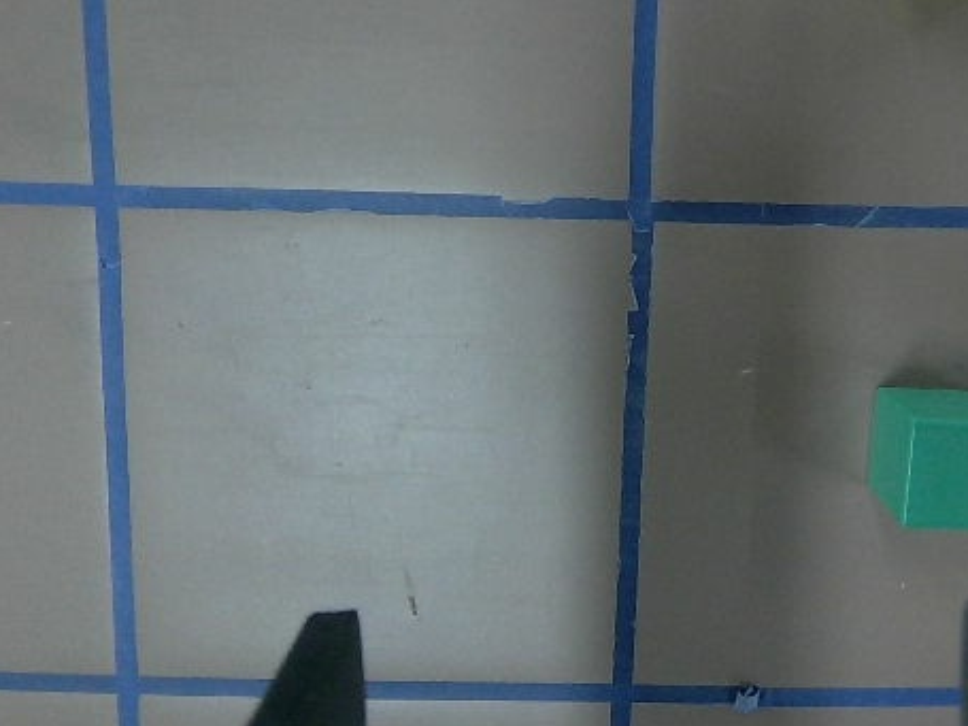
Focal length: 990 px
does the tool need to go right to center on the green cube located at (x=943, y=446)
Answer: Yes
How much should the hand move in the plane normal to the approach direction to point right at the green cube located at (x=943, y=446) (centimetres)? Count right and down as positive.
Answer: (13.9, 4.3)
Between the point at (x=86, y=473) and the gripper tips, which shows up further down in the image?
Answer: The gripper tips
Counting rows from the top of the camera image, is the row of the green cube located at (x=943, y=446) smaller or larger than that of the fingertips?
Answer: Smaller
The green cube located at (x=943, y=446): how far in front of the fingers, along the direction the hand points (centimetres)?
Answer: 25.2
